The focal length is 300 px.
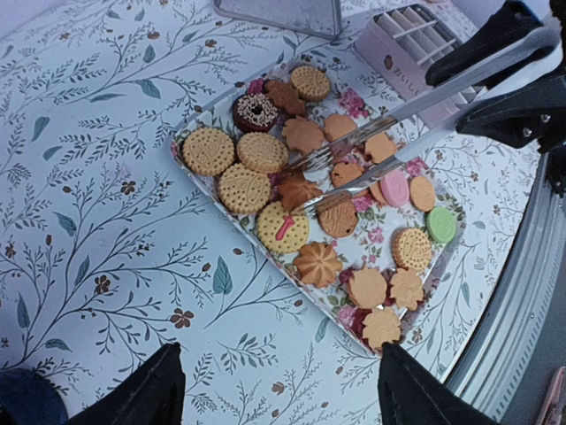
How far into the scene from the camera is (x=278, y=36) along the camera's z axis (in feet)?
1.158

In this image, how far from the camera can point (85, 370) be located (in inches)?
7.72

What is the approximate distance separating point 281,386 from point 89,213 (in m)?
0.232

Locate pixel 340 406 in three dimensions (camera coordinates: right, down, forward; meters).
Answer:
(0.058, 0.189, 0.241)

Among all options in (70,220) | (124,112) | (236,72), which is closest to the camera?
(70,220)

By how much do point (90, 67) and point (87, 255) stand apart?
215 mm

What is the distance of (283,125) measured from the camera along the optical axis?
308 mm

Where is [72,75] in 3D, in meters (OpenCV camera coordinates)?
(-0.239, -0.152, 0.267)

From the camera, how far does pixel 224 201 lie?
0.260m

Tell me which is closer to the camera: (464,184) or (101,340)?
(101,340)

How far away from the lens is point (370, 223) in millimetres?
299

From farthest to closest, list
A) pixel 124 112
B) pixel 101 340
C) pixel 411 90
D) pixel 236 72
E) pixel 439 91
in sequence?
pixel 411 90 → pixel 236 72 → pixel 124 112 → pixel 101 340 → pixel 439 91

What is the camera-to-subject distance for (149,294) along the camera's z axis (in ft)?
0.762

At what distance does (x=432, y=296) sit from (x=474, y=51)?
0.846ft

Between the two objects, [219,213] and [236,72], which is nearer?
[219,213]

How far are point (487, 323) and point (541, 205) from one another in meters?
0.280

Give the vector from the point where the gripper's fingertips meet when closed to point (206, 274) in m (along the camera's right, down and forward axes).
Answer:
(-0.064, 0.005, 0.156)

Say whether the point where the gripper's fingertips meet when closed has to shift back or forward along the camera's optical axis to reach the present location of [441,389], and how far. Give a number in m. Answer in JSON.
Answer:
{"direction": "back", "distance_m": 0.033}

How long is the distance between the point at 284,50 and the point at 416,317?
34.7cm

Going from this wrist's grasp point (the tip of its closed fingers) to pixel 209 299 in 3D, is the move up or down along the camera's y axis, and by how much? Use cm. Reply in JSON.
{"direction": "down", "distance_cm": 2.6}

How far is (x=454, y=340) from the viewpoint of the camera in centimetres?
29.1

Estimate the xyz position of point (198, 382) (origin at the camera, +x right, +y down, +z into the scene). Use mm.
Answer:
(-69, 147, 220)

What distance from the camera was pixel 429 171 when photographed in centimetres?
32.8

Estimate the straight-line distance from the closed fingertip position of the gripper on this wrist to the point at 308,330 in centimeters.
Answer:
17.5

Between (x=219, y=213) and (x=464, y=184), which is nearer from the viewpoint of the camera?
(x=219, y=213)

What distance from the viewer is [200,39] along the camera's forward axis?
32.2 cm

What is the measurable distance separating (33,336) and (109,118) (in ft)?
0.736
